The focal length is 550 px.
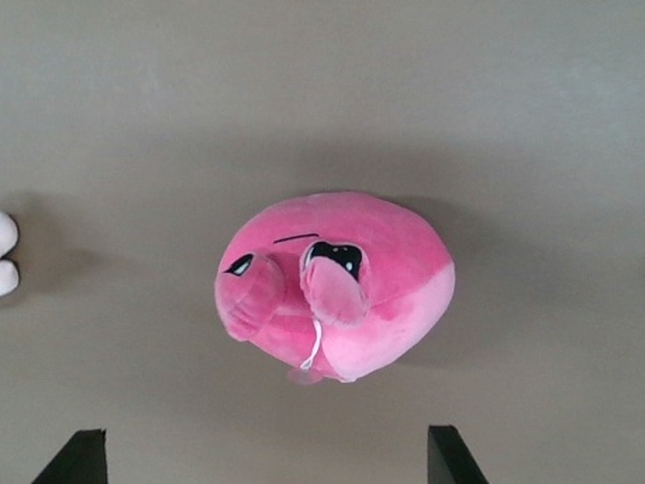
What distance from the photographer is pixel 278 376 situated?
0.554 metres

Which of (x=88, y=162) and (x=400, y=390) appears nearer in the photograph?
(x=400, y=390)

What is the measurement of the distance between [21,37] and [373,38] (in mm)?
379

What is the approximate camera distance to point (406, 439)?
1.733ft

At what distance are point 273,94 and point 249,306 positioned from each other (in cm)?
23.6

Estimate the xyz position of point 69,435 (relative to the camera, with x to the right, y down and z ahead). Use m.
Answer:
(-0.310, 0.237, 0.653)

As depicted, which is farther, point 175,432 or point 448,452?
point 175,432

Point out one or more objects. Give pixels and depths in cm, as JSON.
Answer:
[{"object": "pink toy", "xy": [335, 286], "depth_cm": 31.4}]

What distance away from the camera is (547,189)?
448 millimetres

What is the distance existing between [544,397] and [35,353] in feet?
1.849

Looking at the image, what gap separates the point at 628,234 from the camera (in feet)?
1.435

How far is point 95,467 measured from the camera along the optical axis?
14.0cm

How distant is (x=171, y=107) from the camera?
1.733 feet

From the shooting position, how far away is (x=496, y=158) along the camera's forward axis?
45.4cm

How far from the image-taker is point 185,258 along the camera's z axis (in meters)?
0.557

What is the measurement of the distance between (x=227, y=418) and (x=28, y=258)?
29.5cm

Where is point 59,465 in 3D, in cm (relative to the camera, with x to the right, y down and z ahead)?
(-6.2, 5.3, 12.6)
